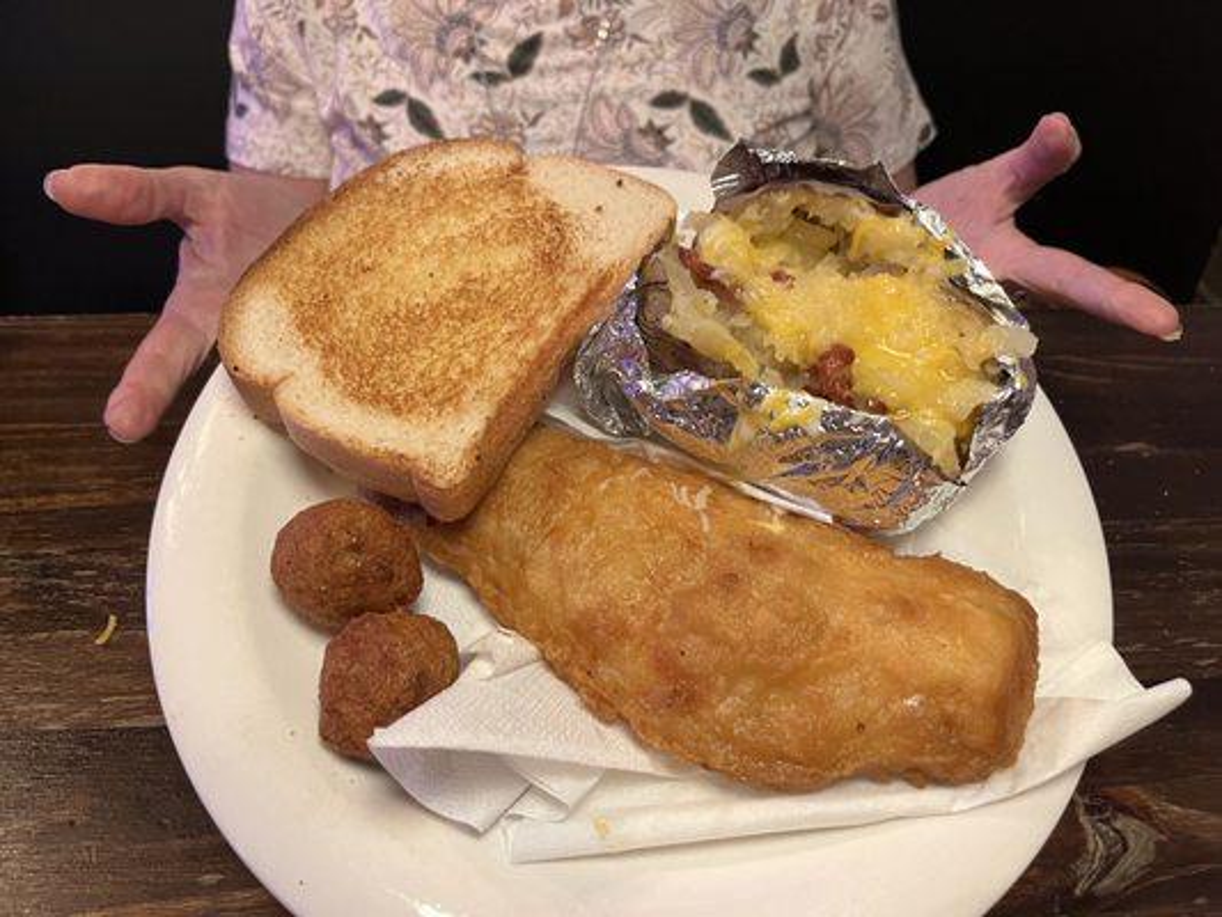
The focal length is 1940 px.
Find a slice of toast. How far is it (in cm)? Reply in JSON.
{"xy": [436, 310], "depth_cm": 59.1}
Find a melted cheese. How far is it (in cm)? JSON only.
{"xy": [847, 308], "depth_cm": 54.2}
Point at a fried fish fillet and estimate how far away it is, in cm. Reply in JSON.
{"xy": [746, 624], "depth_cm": 51.5}
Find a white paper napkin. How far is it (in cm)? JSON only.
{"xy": [661, 796], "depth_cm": 51.4}
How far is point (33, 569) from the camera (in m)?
0.583
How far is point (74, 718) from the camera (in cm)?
54.9
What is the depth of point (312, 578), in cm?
52.6
